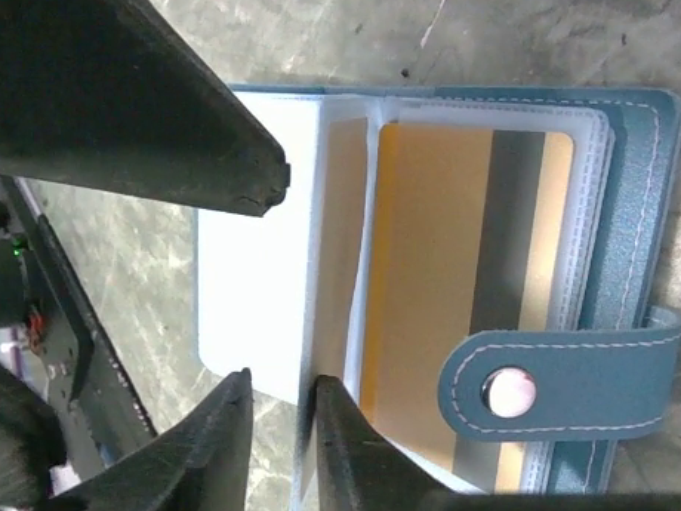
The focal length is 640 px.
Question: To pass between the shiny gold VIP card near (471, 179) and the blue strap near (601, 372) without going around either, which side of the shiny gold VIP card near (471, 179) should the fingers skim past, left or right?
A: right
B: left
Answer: A: right

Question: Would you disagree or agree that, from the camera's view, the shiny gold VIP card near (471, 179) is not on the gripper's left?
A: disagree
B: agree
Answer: B: agree

